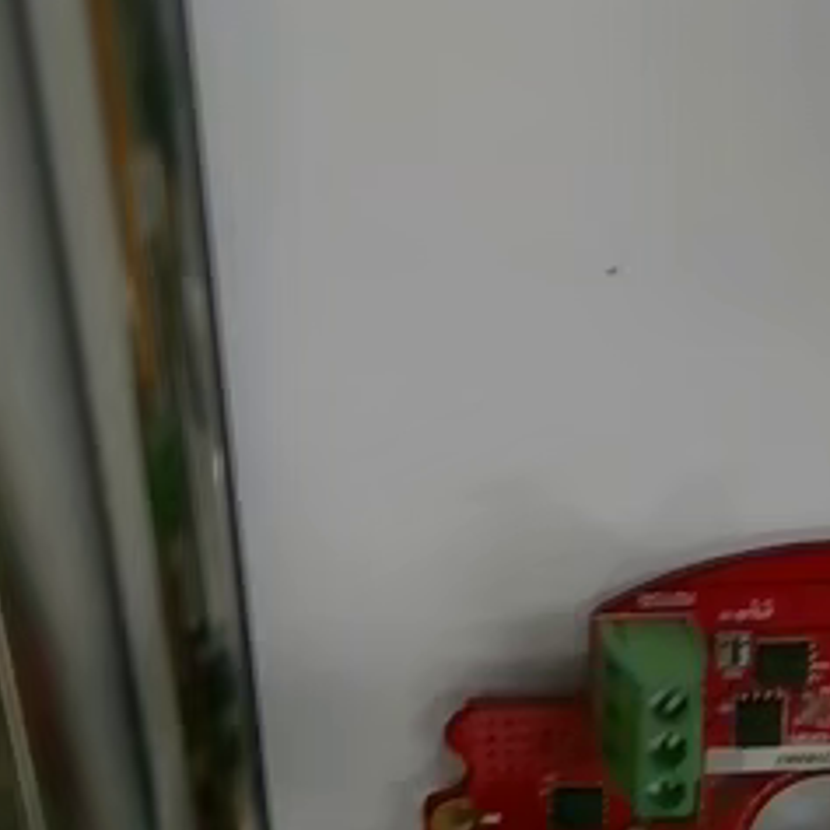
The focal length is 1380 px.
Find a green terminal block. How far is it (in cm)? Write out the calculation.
Position in the image: (649, 695)
Edge pixels: (651, 621), (651, 821)
Size in pixels = 821 − 621 = 200 px
Physical size ≈ 2.0 cm
Depth = focal length × physical size ÷ size in pixels = 1380 × 2.0 ÷ 200 = 13.8 cm
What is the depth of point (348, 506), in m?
0.144
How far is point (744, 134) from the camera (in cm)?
13.0
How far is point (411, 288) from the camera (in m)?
0.135
